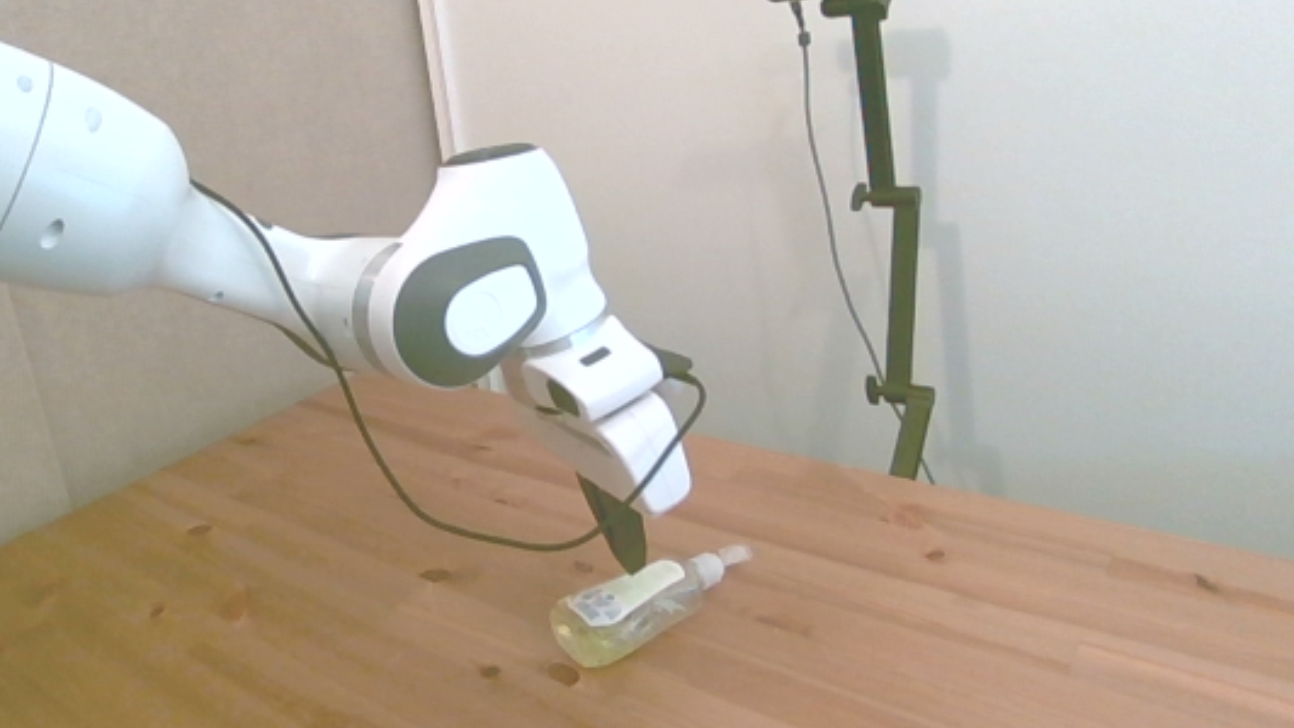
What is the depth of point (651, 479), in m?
0.619
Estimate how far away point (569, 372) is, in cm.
63.2
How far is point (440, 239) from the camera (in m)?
0.589
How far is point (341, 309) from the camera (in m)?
0.615
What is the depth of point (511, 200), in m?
0.612
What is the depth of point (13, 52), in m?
0.444
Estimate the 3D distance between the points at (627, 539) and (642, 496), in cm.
11.9
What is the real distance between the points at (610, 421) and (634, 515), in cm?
13.7
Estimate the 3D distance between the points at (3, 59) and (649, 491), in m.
0.437
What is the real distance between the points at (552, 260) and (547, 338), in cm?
5.4
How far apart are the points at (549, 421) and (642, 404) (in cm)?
11.5
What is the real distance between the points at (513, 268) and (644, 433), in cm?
13.8
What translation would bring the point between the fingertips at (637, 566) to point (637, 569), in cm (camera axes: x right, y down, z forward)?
-0.1, -0.1, -0.9
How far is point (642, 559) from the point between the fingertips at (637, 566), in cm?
1.3
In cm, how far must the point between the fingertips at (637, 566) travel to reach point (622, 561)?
1.7
